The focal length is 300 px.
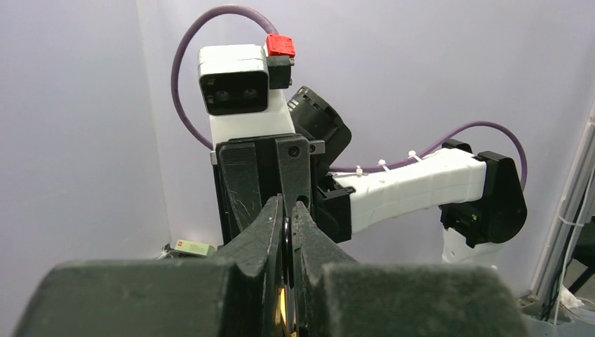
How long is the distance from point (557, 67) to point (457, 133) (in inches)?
8.05

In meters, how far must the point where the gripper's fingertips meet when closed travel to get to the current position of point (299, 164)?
0.043

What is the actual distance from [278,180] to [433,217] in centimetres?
67.2

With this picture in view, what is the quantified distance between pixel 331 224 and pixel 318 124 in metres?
0.098

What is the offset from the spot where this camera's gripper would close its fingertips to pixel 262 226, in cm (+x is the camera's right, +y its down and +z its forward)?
(-0.8, 0.2, -4.2)

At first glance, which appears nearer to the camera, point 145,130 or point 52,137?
point 52,137

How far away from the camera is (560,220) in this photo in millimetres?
639

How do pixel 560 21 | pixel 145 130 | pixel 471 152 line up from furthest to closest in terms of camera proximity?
pixel 145 130, pixel 560 21, pixel 471 152

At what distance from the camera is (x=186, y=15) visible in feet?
2.484

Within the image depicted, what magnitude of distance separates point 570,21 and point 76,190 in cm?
104.0

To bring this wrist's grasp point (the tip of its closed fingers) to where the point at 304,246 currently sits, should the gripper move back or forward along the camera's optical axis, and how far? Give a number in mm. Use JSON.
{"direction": "back", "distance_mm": 60}

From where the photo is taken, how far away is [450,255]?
437mm

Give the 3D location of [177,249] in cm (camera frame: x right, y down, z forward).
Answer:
(-34.8, 23.7, 91.7)

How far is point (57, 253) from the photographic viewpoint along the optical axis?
2.099 feet

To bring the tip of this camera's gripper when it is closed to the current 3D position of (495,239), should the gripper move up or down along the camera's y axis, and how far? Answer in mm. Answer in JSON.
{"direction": "down", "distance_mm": 68}

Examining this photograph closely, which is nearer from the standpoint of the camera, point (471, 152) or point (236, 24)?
point (471, 152)

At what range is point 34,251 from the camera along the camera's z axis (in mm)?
594

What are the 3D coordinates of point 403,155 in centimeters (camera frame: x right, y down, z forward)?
(25.9, -3.7, 70.8)

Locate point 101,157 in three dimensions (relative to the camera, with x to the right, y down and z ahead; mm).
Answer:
(-459, -33, 724)

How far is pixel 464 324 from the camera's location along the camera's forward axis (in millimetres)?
30

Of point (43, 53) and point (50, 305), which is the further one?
point (43, 53)

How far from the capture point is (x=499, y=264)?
0.728 meters

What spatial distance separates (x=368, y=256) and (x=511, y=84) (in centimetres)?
51.8

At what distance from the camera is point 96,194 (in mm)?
719

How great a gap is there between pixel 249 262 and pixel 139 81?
2.884ft

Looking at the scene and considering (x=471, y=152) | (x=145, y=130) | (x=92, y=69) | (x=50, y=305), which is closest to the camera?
(x=50, y=305)

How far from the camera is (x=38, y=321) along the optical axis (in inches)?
1.18
